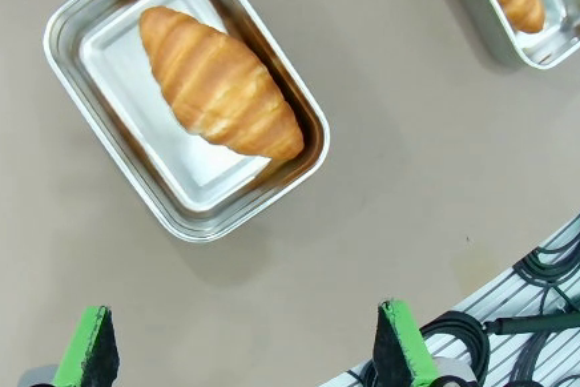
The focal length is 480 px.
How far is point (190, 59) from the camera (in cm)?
31.3
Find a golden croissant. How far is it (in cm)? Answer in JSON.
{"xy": [220, 89], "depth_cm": 31.1}
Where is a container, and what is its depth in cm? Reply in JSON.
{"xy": [201, 189], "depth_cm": 36.5}
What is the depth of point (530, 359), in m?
0.555
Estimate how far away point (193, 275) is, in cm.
37.5
